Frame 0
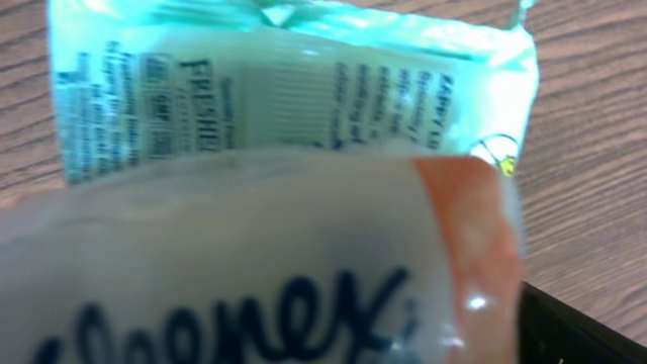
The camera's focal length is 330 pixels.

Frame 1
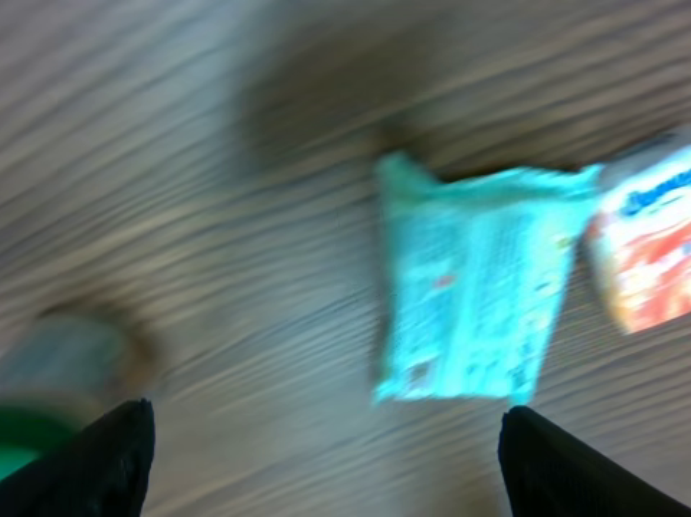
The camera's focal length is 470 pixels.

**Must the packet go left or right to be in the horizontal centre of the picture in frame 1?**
Left.

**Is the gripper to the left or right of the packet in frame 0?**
Right.

